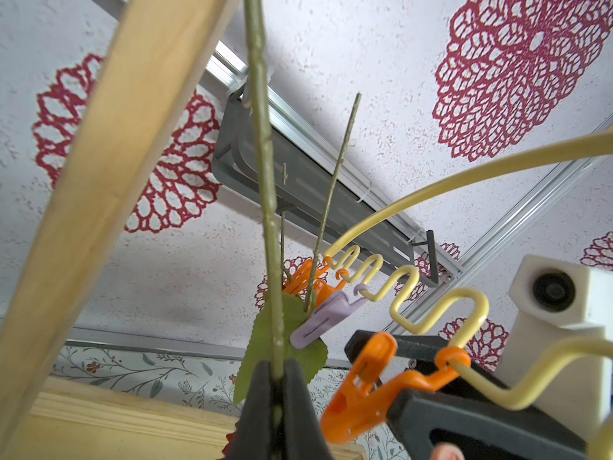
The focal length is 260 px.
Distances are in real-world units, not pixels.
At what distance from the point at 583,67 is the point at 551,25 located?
160mm

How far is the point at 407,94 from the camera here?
403 millimetres

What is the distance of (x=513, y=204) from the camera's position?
0.75 metres

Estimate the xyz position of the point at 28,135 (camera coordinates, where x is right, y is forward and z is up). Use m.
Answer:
(-0.275, 0.228, 0.088)

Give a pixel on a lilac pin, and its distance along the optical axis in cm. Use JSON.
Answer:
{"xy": [317, 325], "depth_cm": 20.4}

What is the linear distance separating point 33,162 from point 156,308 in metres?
0.27

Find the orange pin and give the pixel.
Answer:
(363, 398)

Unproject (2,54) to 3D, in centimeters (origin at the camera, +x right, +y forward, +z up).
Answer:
(-25.9, 19.4, 14.1)

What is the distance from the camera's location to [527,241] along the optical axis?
0.73m

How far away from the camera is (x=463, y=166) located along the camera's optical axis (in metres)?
0.56

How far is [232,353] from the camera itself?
0.54 meters

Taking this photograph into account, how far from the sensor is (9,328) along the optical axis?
77mm

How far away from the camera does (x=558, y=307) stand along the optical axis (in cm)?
15.0

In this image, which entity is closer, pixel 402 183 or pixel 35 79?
pixel 35 79

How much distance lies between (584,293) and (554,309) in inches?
0.59

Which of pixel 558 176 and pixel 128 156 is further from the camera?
pixel 558 176

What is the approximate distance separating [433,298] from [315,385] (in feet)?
1.38

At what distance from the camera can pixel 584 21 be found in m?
0.47
